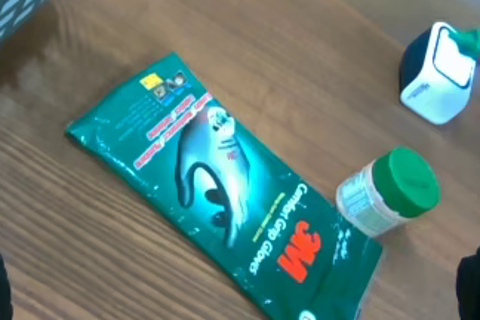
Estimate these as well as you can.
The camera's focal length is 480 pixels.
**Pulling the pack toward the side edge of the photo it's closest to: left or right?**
Left

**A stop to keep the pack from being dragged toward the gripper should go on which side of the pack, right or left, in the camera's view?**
Right

